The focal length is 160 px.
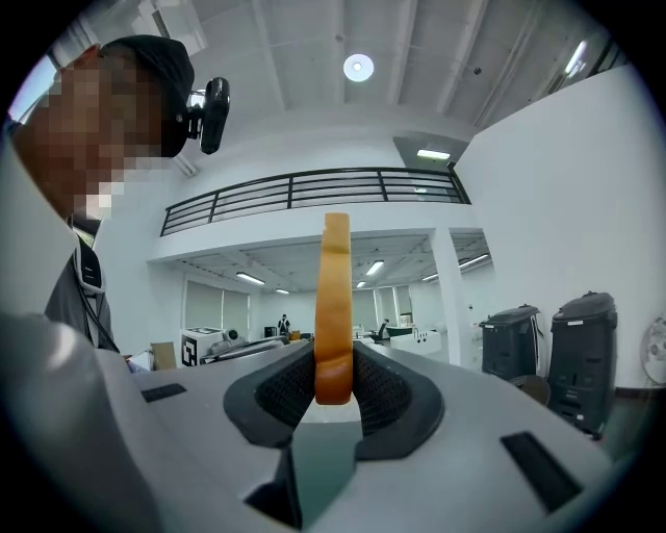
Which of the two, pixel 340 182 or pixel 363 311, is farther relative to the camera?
pixel 363 311

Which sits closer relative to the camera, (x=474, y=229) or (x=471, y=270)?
(x=474, y=229)

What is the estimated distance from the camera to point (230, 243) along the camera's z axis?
206.6cm

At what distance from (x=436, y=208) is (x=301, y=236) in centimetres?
210.5

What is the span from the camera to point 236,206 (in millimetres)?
2450

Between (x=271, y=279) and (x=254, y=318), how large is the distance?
304.9 centimetres

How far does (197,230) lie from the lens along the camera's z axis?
2150mm

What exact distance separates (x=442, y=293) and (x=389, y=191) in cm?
184.1

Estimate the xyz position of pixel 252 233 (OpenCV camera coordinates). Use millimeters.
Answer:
(-1185, -464, 2085)

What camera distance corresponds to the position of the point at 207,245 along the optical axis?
6.824 ft

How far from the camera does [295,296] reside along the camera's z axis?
24.216 ft

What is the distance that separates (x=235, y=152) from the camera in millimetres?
2876

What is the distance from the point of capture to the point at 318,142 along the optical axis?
2.886m

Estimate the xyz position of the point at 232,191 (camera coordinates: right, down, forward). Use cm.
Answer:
(-196.6, -144.5, 254.5)

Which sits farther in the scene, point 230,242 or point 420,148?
point 420,148

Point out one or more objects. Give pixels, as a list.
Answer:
- slice (336, 303)

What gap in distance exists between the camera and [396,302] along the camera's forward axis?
7.652 metres

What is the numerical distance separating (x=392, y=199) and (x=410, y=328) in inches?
242.03
